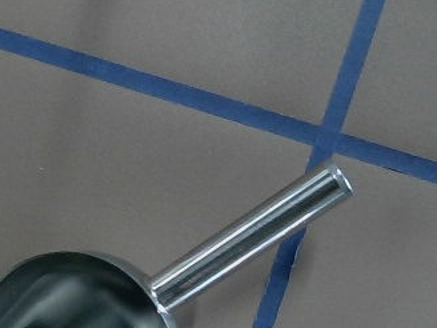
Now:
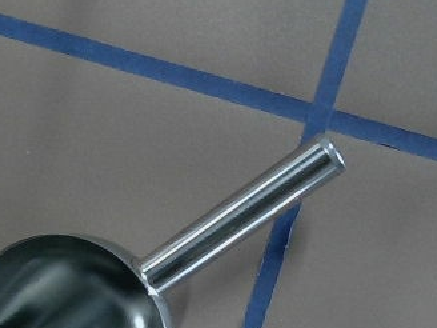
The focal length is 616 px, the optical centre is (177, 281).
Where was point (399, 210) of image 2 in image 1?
[403, 232]
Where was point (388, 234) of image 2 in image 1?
[392, 255]
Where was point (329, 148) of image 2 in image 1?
[337, 174]
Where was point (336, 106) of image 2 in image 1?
[344, 129]
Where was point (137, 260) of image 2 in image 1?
[148, 278]
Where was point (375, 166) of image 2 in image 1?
[380, 189]
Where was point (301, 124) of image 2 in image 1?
[309, 147]
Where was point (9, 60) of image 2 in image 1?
[25, 79]
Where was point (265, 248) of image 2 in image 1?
[272, 267]
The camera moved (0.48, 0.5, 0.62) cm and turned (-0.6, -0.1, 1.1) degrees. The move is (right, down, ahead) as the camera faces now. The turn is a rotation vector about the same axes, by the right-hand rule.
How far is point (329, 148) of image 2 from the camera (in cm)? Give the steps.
Same point in image 1: (337, 174)
Lens distortion: small
Corrected for the turn = (337, 174) rotated by (0.6, 0.1, -1.1) degrees = (336, 164)
Parallax in y = 164 - 148 = 16 px
Pixels from centre = 164 - 281 = -117 px
Depth = (focal length × move down - pixels from centre × move ahead) / parallax = (616 × 0.5 - (-117) × 0.62) / 16 = (308 - (-72.54)) / 16 = 380.54 / 16 = 23.8 cm
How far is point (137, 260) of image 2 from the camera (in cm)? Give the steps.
Same point in image 1: (148, 278)
Lens distortion: small
Corrected for the turn = (148, 278) rotated by (0.6, 0.1, -1.1) degrees = (149, 272)
Parallax in x = 149 - 137 = 12 px
Pixels from centre = 149 - 177 = -28 px
Depth = (focal length × move right - pixels from centre × move ahead) / parallax = (616 × 0.48 - (-28) × 0.62) / 12 = (295.68 - (-17.36)) / 12 = 313.04 / 12 = 26.1 cm
